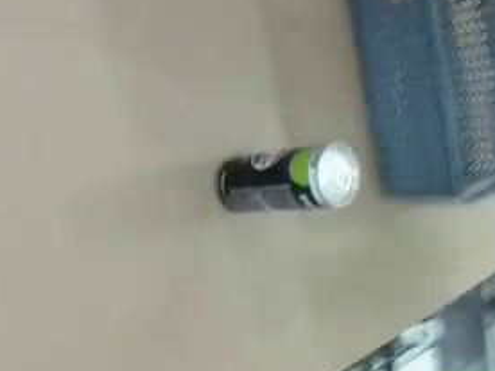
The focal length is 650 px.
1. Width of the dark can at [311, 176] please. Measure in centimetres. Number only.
5.2
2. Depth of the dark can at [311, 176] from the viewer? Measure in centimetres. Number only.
53.6
